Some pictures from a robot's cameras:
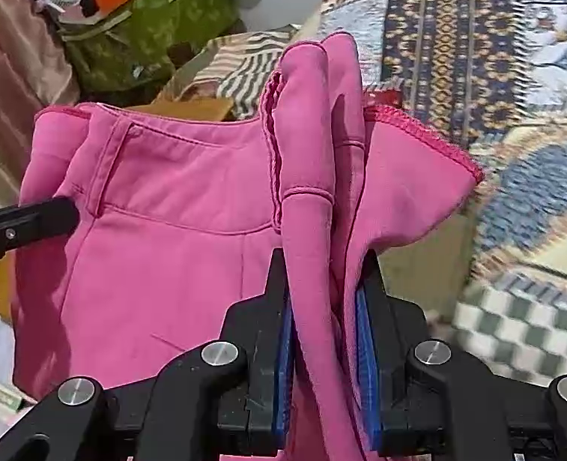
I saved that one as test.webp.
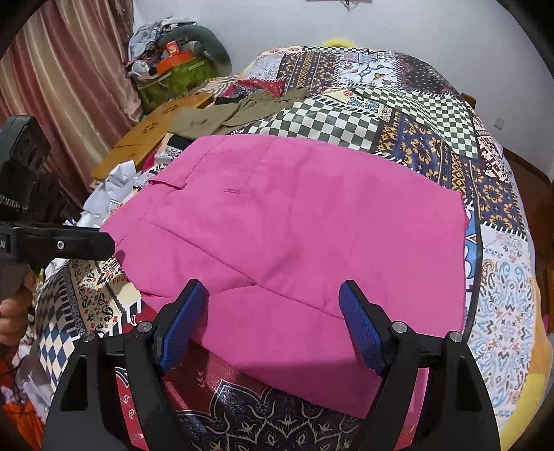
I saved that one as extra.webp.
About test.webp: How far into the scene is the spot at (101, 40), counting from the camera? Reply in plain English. Somewhere near 144.8 cm.
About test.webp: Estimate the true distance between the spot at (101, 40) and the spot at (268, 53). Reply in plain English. Roughly 86.1 cm in a straight line.
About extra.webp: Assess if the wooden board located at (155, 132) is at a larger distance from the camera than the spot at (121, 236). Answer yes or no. yes
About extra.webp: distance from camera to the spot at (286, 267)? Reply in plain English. It's 12.3 cm away.
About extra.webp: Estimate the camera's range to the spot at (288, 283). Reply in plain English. Looks like 11.7 cm.
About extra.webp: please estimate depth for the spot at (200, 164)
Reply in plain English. It's about 19.6 cm away.
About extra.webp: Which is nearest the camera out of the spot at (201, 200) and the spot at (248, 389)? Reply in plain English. The spot at (248, 389) is closest.
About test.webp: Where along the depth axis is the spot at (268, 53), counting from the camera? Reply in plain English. Depth: 92.3 cm.
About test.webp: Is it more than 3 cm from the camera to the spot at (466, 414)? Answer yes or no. yes
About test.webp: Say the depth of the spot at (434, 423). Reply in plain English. Looks like 7.0 cm.
